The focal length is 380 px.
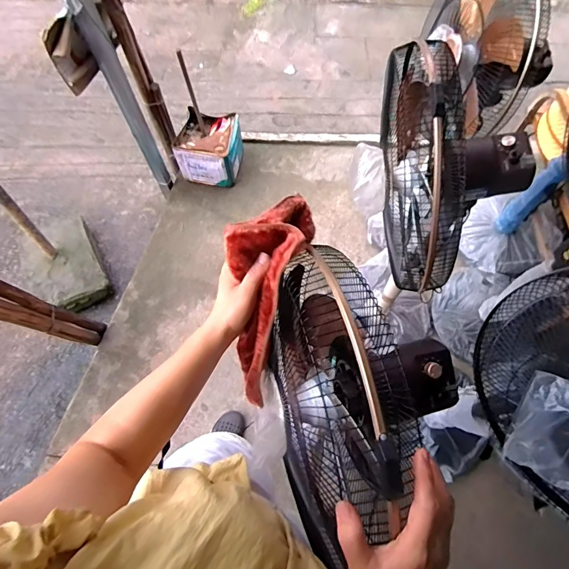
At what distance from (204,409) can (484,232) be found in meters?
1.317

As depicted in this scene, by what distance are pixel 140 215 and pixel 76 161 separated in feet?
1.867

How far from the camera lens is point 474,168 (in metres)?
0.646

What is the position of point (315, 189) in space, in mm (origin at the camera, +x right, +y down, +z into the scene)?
(141, -432, 1734)

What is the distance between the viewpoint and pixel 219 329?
45.1cm

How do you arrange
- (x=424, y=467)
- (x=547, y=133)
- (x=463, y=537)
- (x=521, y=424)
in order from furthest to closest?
(x=547, y=133)
(x=463, y=537)
(x=521, y=424)
(x=424, y=467)

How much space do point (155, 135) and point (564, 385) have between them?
1.503 metres

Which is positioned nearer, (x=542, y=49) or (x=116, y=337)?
(x=542, y=49)

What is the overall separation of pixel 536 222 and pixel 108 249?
1.941 metres

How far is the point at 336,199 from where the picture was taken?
175.1 cm

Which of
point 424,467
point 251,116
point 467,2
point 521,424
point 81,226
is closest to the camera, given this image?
point 424,467

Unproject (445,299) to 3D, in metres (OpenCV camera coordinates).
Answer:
(0.626, 0.059, 1.478)

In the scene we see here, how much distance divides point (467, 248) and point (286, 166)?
2.807 ft

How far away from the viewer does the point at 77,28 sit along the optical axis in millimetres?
1025

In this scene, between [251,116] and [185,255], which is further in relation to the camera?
[251,116]

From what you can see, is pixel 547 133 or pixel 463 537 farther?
pixel 547 133

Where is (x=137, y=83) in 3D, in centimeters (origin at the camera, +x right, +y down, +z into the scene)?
(-49.8, -68.4, 129.0)

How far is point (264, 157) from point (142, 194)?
0.766 metres

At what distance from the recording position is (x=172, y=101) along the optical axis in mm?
2459

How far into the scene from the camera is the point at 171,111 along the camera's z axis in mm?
2442

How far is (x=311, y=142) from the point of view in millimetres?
1768

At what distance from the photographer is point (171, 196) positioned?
1.681m

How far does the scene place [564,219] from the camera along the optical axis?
4.887ft
